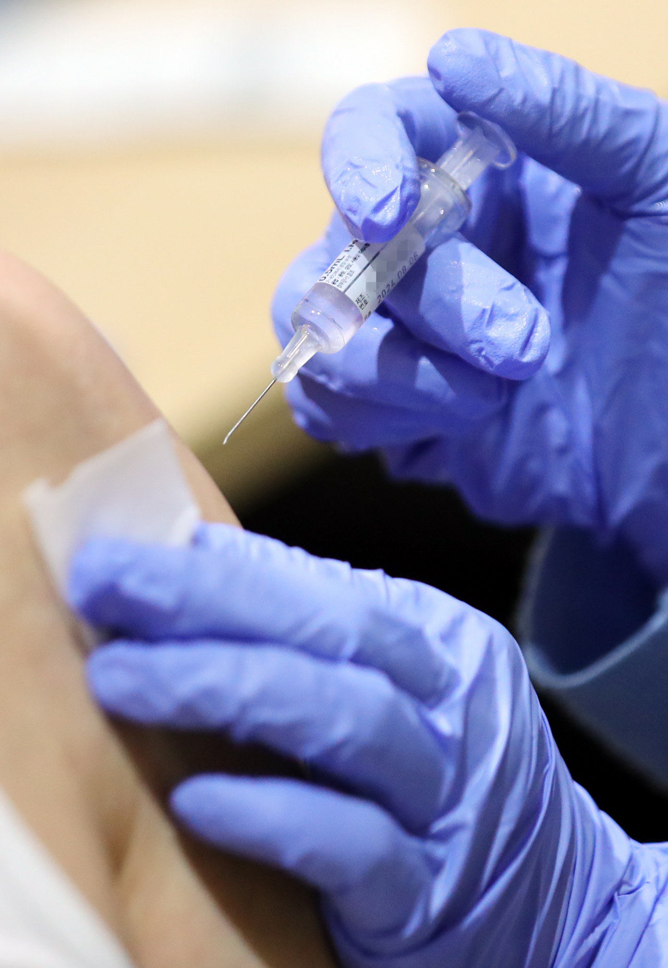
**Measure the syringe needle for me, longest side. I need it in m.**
0.016 m.

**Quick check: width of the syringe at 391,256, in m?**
0.012 m.

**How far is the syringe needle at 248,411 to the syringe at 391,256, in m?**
0.041 m.

